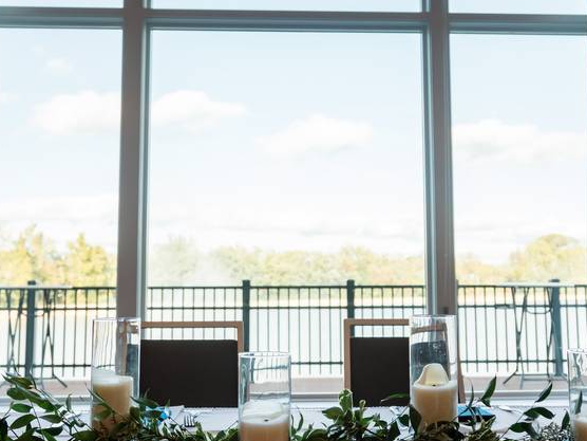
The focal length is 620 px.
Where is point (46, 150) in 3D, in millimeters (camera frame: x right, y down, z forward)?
(-1245, -352, 3155)

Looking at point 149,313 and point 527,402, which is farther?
point 149,313

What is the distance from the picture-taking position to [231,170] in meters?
3.38

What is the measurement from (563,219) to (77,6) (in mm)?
2711

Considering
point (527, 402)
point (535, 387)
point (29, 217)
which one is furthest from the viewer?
point (535, 387)

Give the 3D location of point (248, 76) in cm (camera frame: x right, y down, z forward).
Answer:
(-24, -77, 331)

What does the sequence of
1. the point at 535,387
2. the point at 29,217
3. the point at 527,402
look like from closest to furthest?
the point at 527,402 < the point at 29,217 < the point at 535,387

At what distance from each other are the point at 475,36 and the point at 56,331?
3100 mm

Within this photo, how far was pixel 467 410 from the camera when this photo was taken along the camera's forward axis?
1.43 metres

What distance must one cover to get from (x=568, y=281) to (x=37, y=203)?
2.77 metres

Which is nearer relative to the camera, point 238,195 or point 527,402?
point 527,402

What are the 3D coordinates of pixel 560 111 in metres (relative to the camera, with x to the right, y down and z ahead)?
(1.40, -0.57, 3.23)

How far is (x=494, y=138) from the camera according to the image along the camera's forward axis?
3.22 metres

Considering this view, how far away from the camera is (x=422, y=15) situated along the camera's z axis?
125 inches

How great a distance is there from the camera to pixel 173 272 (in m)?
3.22

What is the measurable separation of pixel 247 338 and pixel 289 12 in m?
2.08

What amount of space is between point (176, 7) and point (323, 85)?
0.85 metres

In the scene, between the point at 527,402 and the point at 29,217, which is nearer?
the point at 527,402

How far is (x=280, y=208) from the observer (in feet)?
11.3

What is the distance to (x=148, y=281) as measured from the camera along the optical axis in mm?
3130

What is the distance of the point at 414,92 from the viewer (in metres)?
3.25

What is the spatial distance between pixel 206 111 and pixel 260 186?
495 millimetres

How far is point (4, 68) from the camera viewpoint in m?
3.14
